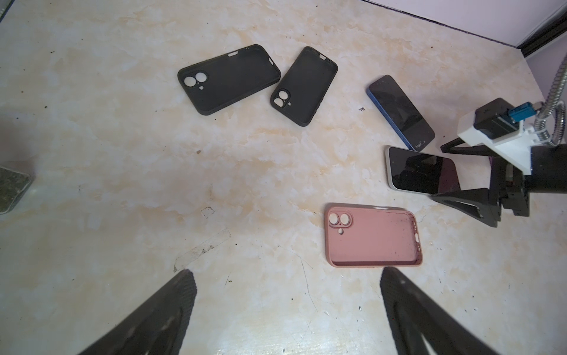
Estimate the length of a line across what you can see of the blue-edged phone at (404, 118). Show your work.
Real span: about 14.6 cm
Opposite edges: (375, 80), (425, 146)
Apparent span = sqrt((425 - 375)^2 + (146 - 80)^2) = 83 px
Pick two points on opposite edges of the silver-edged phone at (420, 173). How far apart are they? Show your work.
Real span: about 7.3 cm
Opposite edges: (417, 193), (425, 153)
Apparent span = sqrt((425 - 417)^2 + (193 - 153)^2) = 41 px
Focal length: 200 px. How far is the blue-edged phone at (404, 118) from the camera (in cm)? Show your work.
Distance from the camera = focal length * real span / apparent span = 200 * 14.6 / 83 = 35.2 cm
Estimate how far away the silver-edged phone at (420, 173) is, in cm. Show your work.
Distance from the camera = focal length * real span / apparent span = 200 * 7.3 / 41 = 35.6 cm
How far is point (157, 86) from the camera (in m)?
0.282
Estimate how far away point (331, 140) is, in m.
0.325
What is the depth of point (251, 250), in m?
0.246
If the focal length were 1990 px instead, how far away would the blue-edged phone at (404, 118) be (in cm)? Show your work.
Distance from the camera = focal length * real span / apparent span = 1990 * 14.6 / 83 = 350.0 cm
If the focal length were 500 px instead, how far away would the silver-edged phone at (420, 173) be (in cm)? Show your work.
Distance from the camera = focal length * real span / apparent span = 500 * 7.3 / 41 = 89.0 cm
